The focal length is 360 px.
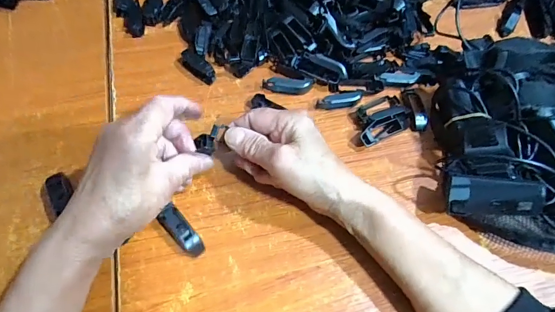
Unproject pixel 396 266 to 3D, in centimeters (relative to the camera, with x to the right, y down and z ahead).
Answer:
(9.4, 8.7, 28.4)

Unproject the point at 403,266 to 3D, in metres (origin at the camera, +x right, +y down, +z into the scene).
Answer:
(0.099, 0.086, 0.282)

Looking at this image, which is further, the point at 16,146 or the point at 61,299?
the point at 16,146

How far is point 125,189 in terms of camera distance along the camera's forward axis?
0.26 m

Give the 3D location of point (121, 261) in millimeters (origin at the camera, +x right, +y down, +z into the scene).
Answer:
(-134, 91, 307)

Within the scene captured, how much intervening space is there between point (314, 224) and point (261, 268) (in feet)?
0.21

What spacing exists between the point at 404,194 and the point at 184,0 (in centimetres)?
34.9

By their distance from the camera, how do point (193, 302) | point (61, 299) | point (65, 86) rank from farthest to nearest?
1. point (65, 86)
2. point (193, 302)
3. point (61, 299)

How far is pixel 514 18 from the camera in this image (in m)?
0.48

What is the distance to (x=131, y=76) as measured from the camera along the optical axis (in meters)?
0.41

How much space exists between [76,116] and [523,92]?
44.3 centimetres

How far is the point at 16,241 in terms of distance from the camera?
316 mm

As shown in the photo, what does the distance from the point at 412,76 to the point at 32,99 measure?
1.399 ft

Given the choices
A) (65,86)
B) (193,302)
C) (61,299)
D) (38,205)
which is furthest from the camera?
(65,86)

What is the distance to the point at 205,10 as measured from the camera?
0.42 meters

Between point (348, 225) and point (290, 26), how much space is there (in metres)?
0.23

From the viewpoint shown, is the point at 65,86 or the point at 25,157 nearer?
the point at 25,157

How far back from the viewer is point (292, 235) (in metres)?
0.33

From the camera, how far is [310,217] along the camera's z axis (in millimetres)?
341

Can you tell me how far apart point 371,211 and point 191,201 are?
166mm

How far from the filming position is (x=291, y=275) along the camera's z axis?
314mm

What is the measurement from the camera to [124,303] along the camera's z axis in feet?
0.97

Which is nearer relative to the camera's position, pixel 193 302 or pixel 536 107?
pixel 193 302
